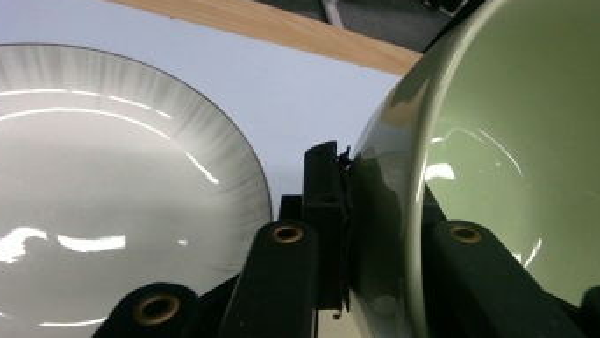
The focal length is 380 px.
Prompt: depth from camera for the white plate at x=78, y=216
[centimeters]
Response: Roughly 19.4 centimeters

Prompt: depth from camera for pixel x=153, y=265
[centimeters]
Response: Roughly 19.5 centimeters

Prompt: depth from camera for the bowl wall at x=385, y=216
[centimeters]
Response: Roughly 7.6 centimeters

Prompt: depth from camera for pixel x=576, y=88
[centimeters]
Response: Roughly 15.1 centimeters

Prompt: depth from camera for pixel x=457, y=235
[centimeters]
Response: Roughly 7.2 centimeters

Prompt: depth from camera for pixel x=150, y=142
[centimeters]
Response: Roughly 23.0 centimeters

